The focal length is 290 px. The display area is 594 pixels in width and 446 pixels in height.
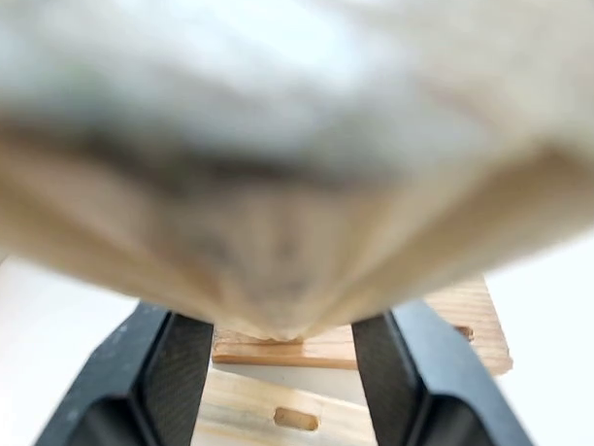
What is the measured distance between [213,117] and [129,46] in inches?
1.12

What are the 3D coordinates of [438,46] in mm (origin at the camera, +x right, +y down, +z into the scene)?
(35, -43, 76)

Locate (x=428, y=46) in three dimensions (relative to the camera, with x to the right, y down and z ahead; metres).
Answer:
(0.032, -0.043, 0.076)

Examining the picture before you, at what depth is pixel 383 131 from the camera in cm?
7.0

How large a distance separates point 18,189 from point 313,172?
6.4cm

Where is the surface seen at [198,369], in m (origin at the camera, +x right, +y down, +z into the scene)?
(-0.024, 0.035, 0.069)

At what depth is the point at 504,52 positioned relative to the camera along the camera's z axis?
0.246ft

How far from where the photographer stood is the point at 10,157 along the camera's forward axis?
0.211 feet

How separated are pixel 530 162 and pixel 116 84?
3.81 inches

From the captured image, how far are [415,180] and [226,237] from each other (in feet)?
0.14

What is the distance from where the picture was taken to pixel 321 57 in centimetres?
7.6

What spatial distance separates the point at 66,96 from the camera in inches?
2.73

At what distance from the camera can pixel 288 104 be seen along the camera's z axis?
0.234ft

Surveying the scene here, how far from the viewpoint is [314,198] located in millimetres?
66

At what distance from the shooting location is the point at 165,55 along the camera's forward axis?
0.243 feet

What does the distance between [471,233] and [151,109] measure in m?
0.08

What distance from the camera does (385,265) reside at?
64mm

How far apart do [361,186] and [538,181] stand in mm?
40
